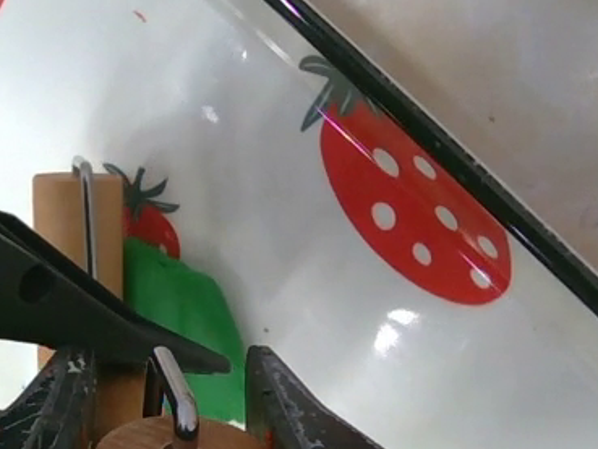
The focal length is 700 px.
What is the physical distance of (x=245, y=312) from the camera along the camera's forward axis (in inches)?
9.23

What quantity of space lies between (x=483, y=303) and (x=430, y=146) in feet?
0.152

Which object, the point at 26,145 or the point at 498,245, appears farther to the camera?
the point at 26,145

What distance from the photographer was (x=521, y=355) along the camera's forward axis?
0.192 meters

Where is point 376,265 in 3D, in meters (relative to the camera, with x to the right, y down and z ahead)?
(0.022, 0.012, 0.208)

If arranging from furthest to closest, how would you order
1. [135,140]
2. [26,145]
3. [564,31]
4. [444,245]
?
[26,145]
[135,140]
[444,245]
[564,31]

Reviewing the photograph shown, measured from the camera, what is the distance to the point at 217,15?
0.219 meters

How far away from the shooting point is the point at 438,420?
20.7 centimetres

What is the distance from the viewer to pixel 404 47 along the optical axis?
19.4 cm

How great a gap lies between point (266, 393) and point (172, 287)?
124 millimetres

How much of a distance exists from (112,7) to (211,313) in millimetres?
111

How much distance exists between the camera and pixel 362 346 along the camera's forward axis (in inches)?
8.46

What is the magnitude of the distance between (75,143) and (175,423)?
18.6 cm

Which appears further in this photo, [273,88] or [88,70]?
[88,70]

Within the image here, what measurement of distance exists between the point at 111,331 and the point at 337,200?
84mm

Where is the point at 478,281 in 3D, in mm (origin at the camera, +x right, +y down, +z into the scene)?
(47, 15, 194)

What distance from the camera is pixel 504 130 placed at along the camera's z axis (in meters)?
0.185

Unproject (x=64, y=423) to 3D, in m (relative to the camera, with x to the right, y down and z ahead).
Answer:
(-0.034, 0.029, 0.097)

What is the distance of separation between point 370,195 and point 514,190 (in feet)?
0.126

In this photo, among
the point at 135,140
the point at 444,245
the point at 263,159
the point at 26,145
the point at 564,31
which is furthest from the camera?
the point at 26,145

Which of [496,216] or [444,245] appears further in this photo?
[444,245]

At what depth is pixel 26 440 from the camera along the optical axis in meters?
0.086

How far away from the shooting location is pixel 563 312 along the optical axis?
0.185 m
